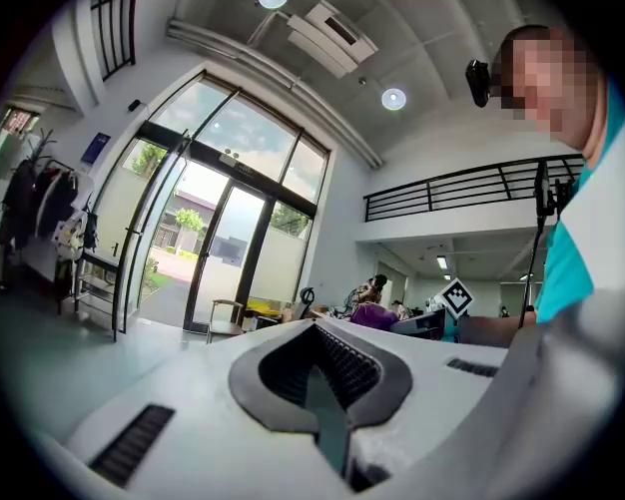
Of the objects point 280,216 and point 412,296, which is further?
point 412,296

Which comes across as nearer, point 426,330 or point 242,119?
point 426,330

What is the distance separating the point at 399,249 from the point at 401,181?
74.86 inches

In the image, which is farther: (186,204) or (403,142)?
(403,142)

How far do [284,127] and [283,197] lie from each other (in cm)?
175.3

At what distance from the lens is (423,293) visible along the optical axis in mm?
5260

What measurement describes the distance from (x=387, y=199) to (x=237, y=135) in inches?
136.34

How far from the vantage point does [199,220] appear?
6.218 ft

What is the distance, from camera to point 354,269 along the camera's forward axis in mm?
3451

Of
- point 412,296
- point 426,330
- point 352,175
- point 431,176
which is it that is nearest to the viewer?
point 426,330

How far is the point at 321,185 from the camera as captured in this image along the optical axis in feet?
10.763

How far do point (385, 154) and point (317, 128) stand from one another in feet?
6.955

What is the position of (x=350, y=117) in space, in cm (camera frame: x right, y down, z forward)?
(106.7, -366.8, 326.0)

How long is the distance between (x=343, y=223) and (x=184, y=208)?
9.743 ft

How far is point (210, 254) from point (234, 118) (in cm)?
257.4

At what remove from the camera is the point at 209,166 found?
6.154 feet

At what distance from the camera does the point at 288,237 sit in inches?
109.54

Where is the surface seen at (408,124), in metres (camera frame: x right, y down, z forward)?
(2.626, -3.398, 2.916)

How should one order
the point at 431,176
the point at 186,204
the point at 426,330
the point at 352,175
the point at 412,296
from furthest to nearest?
the point at 412,296
the point at 352,175
the point at 431,176
the point at 186,204
the point at 426,330

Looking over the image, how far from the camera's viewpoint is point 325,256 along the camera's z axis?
2.937m

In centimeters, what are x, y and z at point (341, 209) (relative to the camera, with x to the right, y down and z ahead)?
(65.5, -91.0, 324.1)

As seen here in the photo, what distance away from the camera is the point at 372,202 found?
3.562m

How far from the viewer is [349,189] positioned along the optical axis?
3.450 metres
